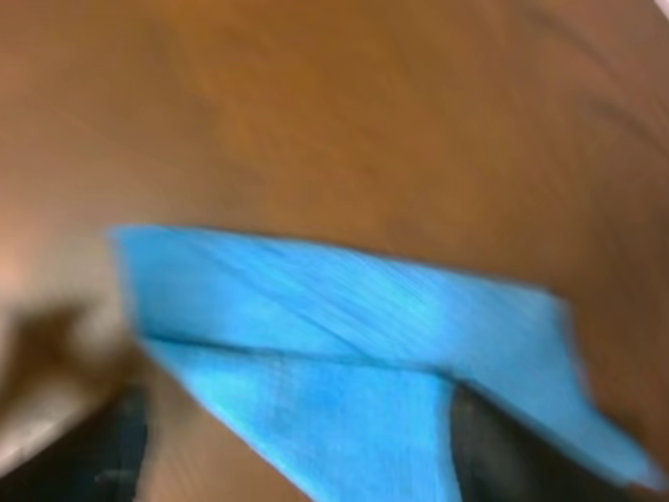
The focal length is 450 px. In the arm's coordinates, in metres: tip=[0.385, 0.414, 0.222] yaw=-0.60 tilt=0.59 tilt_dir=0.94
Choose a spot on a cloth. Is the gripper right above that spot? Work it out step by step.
Cloth: pixel (318, 340)
Spot straight below the gripper: (286, 350)
Gap right in the picture ~ 0.022 m
Gap up in the picture ~ 0.007 m
Picture right, in the arm's axes = (cos(yaw), sin(yaw)) = (cos(-0.60), sin(-0.60)) = (0.825, -0.565)
Picture up, in the arm's axes = (-sin(yaw), cos(yaw)) = (0.565, 0.825)
Move = gap right * picture right + gap up * picture up = 0.022 * (0.825, -0.565) + 0.007 * (0.565, 0.825) = (0.022, -0.007) m
Target = tip + move = (0.385, 0.414) + (0.022, -0.007) = (0.407, 0.407) m
Length of the move = sqrt(0.022**2 + (-0.007)**2) = 0.023 m
Lined up (within 0.02 m)? 0.023 >= 0.02, so no
